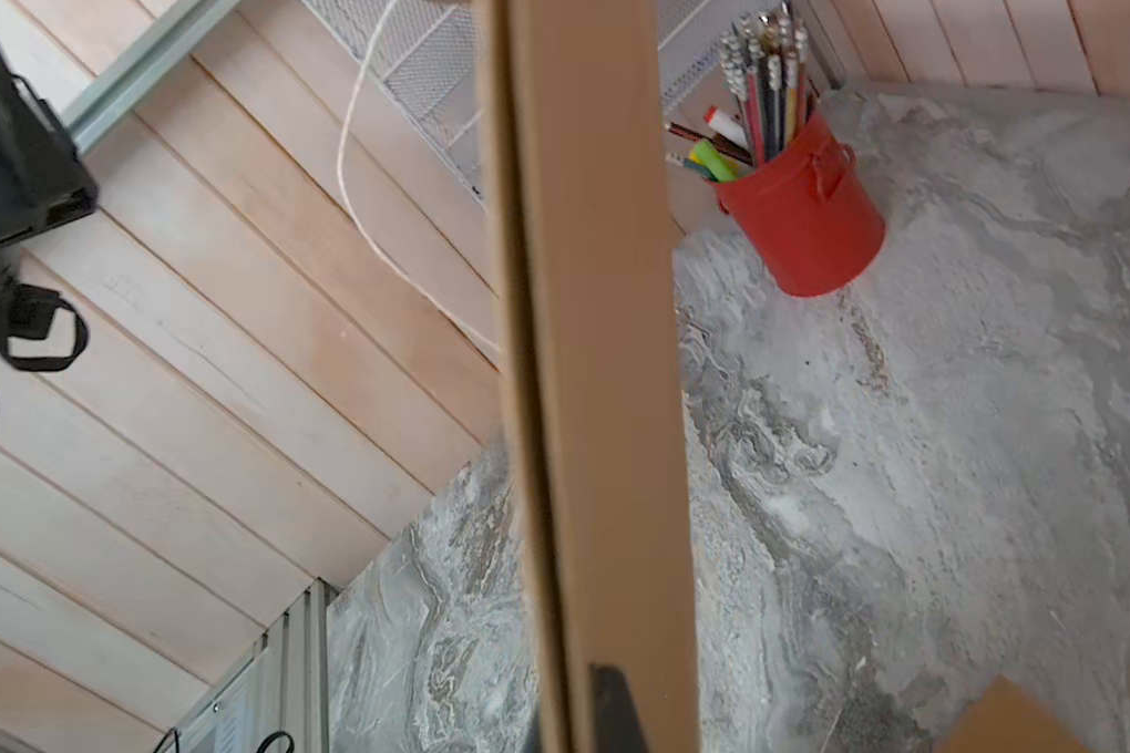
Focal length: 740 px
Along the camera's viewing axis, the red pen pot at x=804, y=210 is 529 mm out.
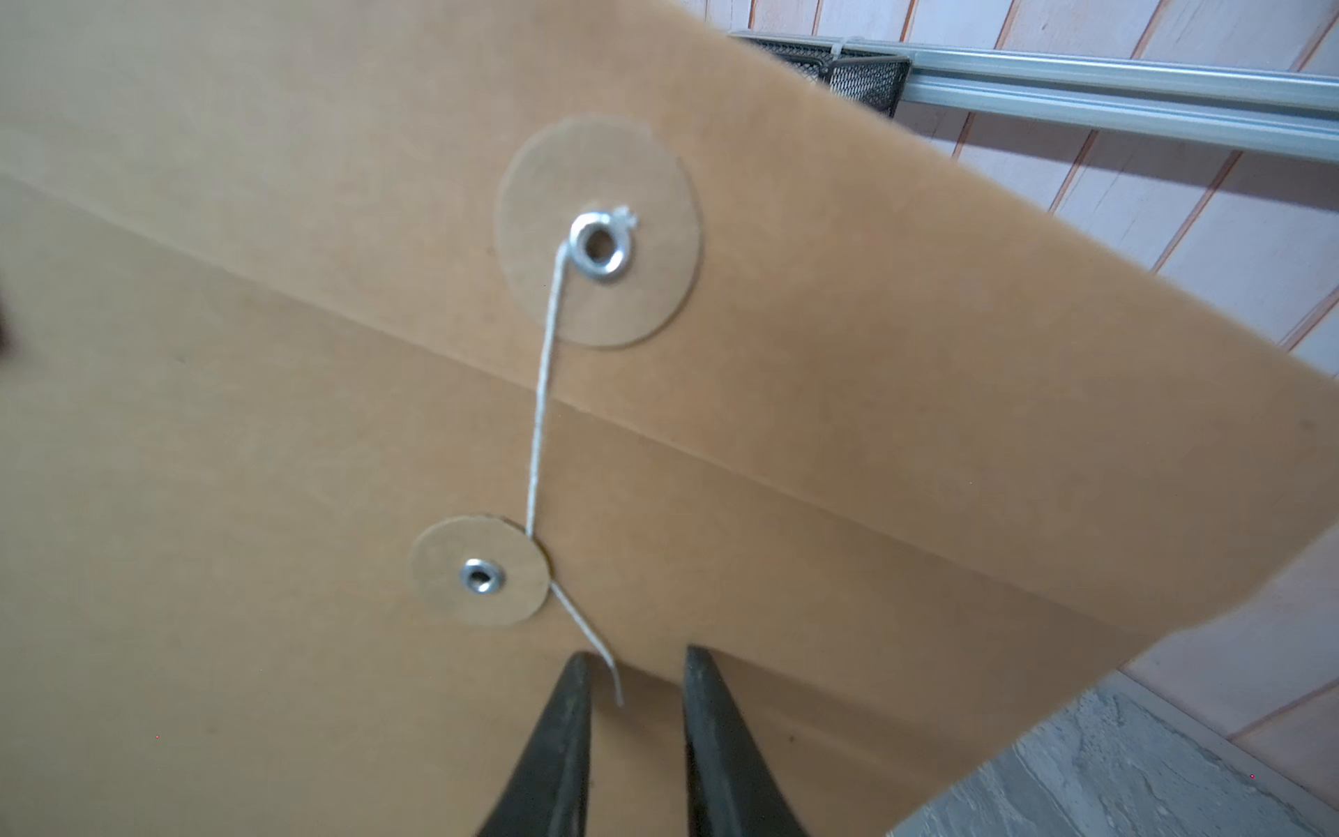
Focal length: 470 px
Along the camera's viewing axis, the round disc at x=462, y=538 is 84 mm out.
